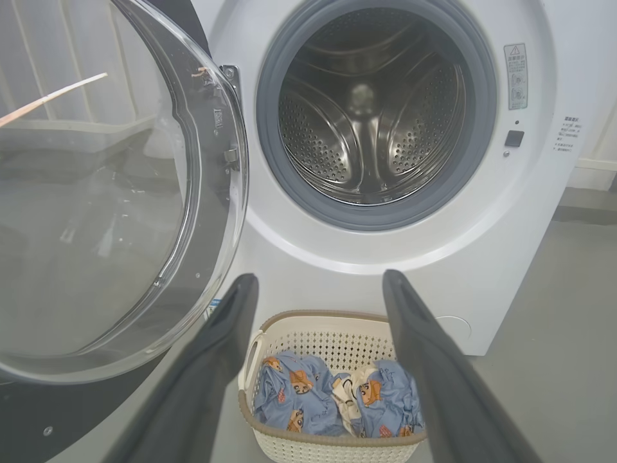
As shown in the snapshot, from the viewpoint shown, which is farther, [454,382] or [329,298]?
[329,298]

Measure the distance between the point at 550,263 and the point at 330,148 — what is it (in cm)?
90.2

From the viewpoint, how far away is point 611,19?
1.047ft

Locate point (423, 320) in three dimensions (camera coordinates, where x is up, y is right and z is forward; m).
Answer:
(-0.023, 0.030, 0.081)

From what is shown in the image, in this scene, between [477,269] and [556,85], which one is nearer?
[556,85]

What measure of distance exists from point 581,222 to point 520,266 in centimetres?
105.3

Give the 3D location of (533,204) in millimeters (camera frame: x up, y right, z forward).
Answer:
(40, 332, 446)

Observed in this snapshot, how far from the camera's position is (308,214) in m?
0.51

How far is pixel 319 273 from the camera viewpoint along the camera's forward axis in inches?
21.68

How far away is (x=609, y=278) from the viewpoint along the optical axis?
0.89 m

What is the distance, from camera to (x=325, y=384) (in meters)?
0.58

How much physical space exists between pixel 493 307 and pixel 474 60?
1.363ft

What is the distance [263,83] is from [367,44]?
0.473ft

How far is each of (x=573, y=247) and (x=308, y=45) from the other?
3.832 ft

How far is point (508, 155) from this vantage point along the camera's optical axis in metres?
0.43

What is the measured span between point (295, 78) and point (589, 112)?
0.39 m

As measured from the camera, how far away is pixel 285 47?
0.39m

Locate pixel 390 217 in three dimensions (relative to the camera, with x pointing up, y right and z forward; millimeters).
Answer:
(22, 131, 504)

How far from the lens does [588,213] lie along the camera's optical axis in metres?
1.18

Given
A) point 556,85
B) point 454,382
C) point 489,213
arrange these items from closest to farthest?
point 454,382 < point 556,85 < point 489,213

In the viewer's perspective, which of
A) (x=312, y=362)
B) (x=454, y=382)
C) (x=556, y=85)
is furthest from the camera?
(x=312, y=362)

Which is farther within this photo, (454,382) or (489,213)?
(489,213)

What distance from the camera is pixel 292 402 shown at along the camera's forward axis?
1.607 feet
